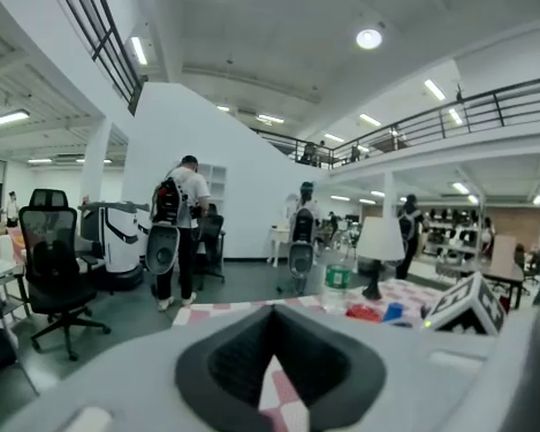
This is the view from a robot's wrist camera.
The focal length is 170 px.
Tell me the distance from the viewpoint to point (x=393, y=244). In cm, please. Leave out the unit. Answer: 58
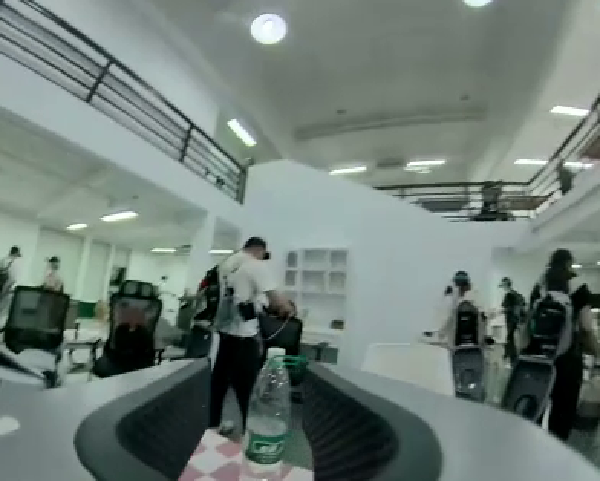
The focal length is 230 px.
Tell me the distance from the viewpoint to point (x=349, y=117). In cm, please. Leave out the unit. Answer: 526
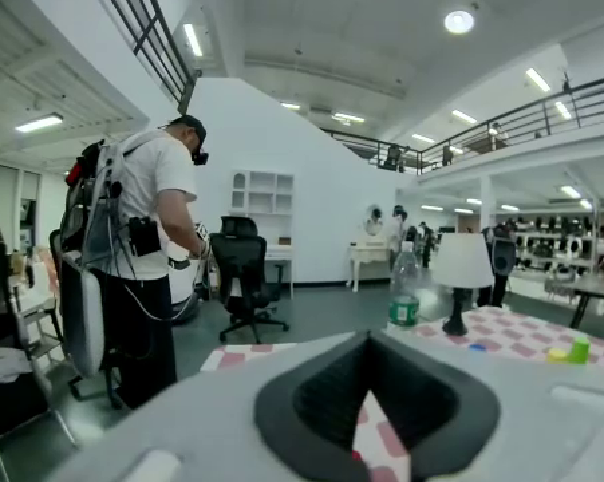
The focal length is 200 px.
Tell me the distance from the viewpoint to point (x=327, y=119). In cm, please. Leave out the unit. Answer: 633
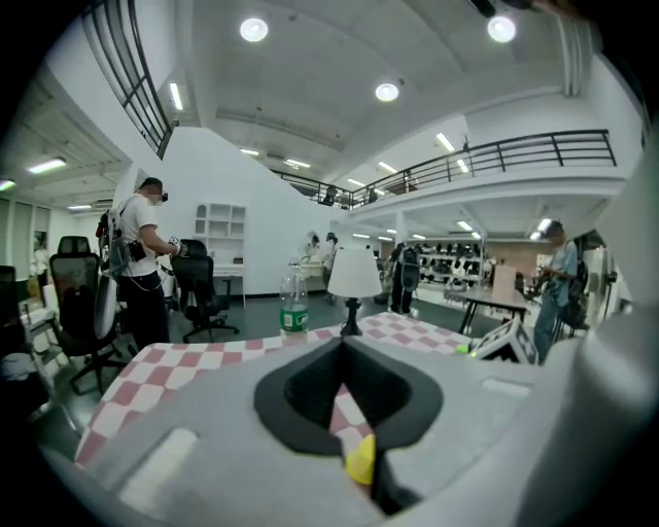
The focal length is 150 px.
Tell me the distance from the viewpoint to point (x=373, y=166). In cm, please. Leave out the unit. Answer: 582
